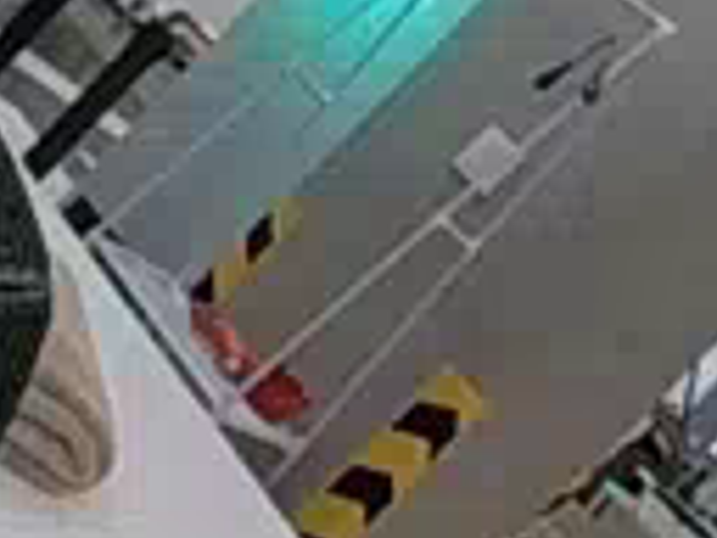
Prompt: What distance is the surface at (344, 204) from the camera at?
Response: The depth is 277 centimeters.

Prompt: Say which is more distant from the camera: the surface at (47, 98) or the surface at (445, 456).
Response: That's the surface at (47, 98).

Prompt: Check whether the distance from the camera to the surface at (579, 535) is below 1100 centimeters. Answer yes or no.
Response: Yes.

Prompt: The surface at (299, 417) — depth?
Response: It's roughly 254 centimeters from the lens.

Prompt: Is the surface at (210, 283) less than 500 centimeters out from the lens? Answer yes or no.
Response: Yes.

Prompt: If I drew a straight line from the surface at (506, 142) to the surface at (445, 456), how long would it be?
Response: About 68 centimeters apart.

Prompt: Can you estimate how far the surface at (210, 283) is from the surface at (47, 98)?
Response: Around 429 centimeters, point to point.

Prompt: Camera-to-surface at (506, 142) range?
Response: Maybe 262 centimeters.

